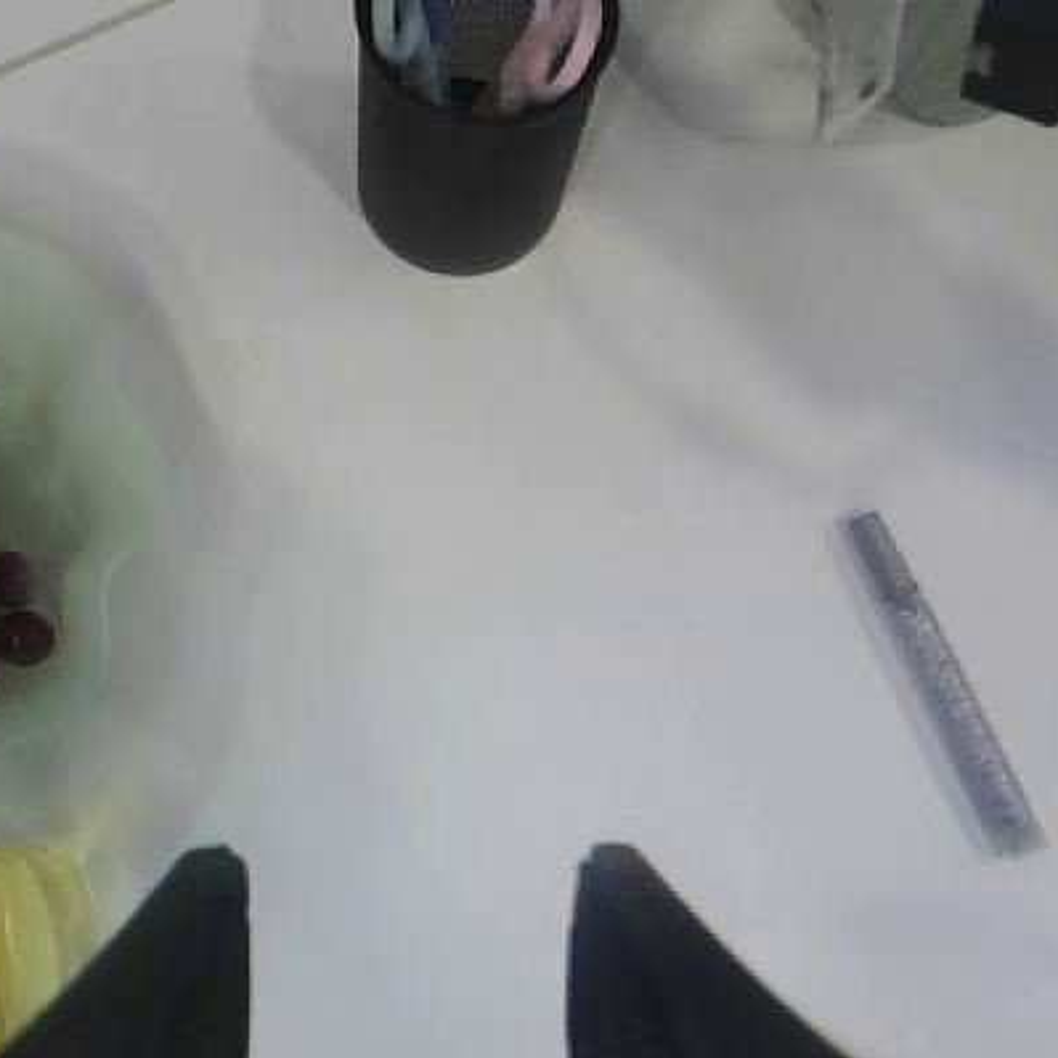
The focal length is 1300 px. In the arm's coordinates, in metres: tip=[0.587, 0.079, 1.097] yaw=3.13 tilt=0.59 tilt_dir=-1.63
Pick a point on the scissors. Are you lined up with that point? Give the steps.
Scissors: pixel (550, 59)
Where the gripper would land: (365, 896)
Error right in the image ≈ 0.052 m
Error up in the image ≈ 0.255 m
Image right, in the arm's axes = (cos(yaw), sin(yaw)) = (cos(3.13), sin(3.13)) = (-1.000, 0.012)
Image up, in the arm's axes = (-sin(yaw), cos(yaw)) = (-0.012, -1.000)
Move = error right × image right + error up × image up = 0.052 × (-1.000, 0.012) + 0.255 × (-0.012, -1.000) = (-0.055, -0.254) m
Target = tip + move = (0.587, 0.079) + (-0.055, -0.254) = (0.532, -0.175) m
Distance to move = √((-0.055)² + (-0.254)²) = 0.260 m
Lined up (within 0.02 m)? 0.260 ≥ 0.02, so no
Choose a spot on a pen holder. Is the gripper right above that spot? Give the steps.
Pen holder: pixel (460, 192)
Where the gripper would land: (365, 896)
Error right in the image ≈ 0.028 m
Error up in the image ≈ 0.233 m
Image right, in the arm's axes = (cos(yaw), sin(yaw)) = (cos(3.13), sin(3.13)) = (-1.000, 0.012)
Image up, in the arm's axes = (-sin(yaw), cos(yaw)) = (-0.012, -1.000)
Move = error right × image right + error up × image up = 0.028 × (-1.000, 0.012) + 0.233 × (-0.012, -1.000) = (-0.031, -0.233) m
Target = tip + move = (0.587, 0.079) + (-0.031, -0.233) = (0.556, -0.154) m
Distance to move = √((-0.031)² + (-0.233)²) = 0.235 m
Lined up (within 0.02 m)? 0.235 ≥ 0.02, so no
